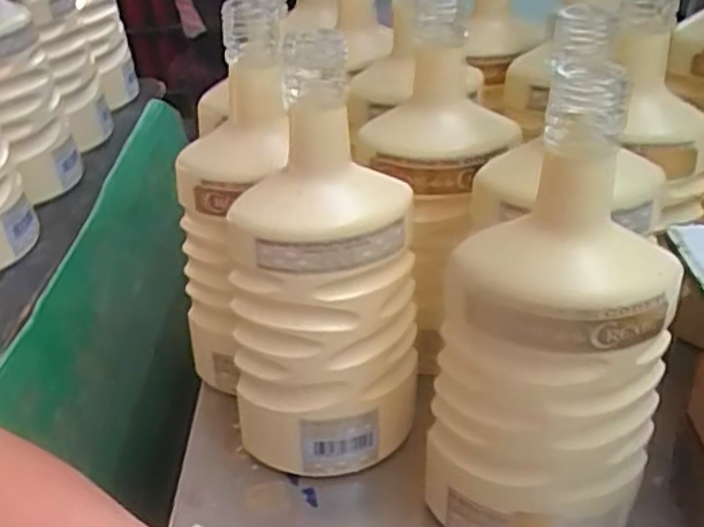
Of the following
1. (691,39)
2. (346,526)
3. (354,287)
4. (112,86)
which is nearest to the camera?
(354,287)

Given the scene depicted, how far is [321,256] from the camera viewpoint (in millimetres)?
375

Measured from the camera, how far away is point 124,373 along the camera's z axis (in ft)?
2.256

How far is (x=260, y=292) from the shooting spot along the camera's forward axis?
394mm

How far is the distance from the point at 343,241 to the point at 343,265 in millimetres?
14

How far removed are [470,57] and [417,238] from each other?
0.555 feet

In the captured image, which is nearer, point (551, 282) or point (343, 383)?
point (551, 282)

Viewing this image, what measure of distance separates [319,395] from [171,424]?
30.8 cm

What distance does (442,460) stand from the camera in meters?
0.400

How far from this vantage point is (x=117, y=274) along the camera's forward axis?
0.767 m

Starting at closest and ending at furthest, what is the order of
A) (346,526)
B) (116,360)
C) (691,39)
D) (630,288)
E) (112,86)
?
(630,288), (346,526), (691,39), (116,360), (112,86)

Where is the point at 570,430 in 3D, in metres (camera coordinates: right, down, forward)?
(0.100, 0.077, 0.353)

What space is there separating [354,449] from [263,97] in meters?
0.209

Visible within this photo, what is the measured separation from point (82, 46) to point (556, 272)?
0.618 meters

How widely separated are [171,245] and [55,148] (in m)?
0.251

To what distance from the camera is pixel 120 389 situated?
0.659 metres

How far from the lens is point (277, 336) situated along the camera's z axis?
405 millimetres

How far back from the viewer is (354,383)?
41.9cm

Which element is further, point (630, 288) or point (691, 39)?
point (691, 39)

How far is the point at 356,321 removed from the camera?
40.0cm

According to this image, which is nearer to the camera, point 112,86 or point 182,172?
point 182,172

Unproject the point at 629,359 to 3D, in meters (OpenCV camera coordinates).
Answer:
(0.121, 0.042, 0.336)

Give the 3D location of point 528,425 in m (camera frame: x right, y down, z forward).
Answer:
(0.083, 0.076, 0.360)
